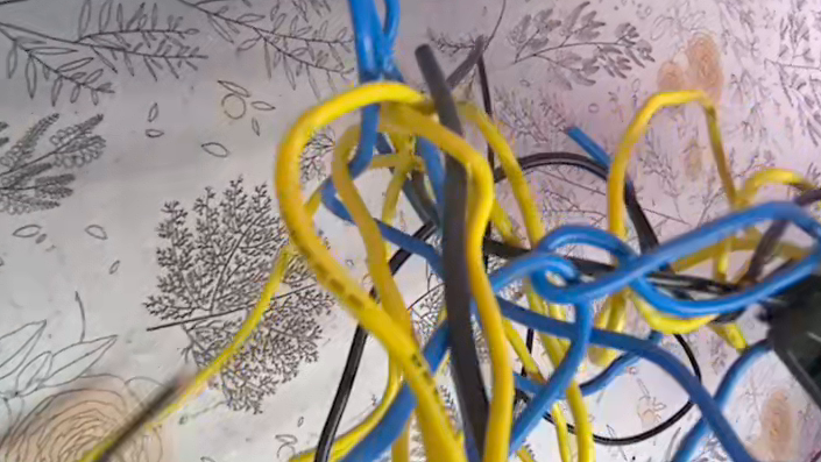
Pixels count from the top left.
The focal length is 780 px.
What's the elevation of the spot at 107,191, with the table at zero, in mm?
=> It's 0 mm up.
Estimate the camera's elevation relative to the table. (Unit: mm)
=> The camera is at 218 mm.
